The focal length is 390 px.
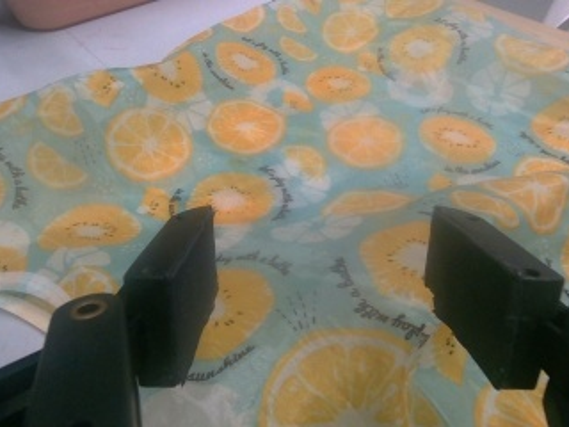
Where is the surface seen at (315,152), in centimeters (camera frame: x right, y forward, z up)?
(2.0, 24.7, 3.9)

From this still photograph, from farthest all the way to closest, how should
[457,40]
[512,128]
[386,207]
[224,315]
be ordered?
[457,40] → [512,128] → [386,207] → [224,315]

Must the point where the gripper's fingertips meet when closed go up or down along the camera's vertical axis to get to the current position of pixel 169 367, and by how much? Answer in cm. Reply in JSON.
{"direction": "down", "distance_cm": 2.3}

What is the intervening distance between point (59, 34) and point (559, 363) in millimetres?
429

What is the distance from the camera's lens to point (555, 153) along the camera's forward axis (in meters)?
0.242

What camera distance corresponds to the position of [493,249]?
3.04 inches

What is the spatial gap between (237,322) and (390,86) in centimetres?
21.6

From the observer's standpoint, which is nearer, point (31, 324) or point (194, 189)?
point (31, 324)

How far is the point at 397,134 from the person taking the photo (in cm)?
25.5

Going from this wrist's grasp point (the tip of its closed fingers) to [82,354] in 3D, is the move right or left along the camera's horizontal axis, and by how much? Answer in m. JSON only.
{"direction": "left", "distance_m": 0.039}

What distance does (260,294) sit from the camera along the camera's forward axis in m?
0.171

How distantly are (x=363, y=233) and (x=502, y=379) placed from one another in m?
0.122

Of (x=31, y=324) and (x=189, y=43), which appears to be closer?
(x=31, y=324)

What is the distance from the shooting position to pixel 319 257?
18.6 centimetres

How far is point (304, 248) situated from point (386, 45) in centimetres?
22.2

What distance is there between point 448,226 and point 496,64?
256 millimetres

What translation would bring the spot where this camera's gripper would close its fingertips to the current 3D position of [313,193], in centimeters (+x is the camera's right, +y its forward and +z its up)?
(0.7, 11.3, 1.8)

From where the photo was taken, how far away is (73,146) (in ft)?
0.745

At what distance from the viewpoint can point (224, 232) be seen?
206 mm

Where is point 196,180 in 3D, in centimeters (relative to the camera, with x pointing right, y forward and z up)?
(-5.2, 23.0, 2.0)

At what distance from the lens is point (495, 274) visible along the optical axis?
0.074 metres

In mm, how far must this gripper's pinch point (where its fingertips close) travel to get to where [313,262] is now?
73

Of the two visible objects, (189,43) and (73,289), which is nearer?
(73,289)

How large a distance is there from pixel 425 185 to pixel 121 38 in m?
0.299

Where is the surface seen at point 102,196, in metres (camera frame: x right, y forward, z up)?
(-0.104, 0.220, 0.010)

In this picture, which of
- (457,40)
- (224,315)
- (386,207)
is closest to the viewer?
(224,315)

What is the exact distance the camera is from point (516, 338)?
0.230 ft
